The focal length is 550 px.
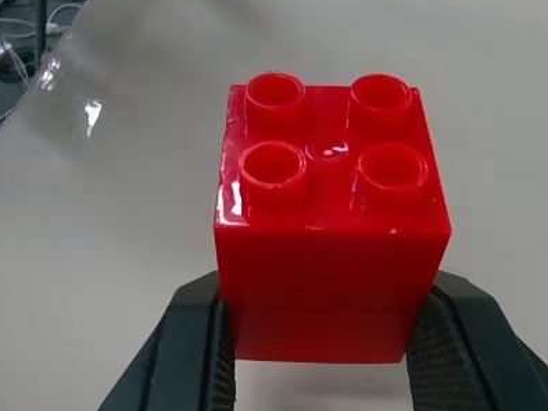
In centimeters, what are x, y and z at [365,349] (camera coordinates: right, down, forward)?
(1.5, 2.4, 9.0)

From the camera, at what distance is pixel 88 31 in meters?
0.204

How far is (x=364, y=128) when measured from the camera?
0.278 ft

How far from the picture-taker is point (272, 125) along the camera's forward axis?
83mm

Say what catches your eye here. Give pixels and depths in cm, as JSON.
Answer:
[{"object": "red cube", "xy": [330, 229], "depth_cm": 7.2}]

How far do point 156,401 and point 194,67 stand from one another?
0.144 m

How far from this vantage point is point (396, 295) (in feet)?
0.265

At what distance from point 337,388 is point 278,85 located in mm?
57

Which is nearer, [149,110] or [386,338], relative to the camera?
[386,338]

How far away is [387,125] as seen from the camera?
83 mm

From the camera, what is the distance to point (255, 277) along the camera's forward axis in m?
0.079

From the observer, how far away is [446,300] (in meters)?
0.079

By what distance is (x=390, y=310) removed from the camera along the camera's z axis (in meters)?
0.083

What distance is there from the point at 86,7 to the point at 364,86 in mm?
166

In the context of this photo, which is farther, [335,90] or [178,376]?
[335,90]

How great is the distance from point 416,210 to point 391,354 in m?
0.029

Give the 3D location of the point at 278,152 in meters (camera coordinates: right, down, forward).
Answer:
(0.001, -0.007, 0.076)

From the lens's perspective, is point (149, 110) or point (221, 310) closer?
point (221, 310)
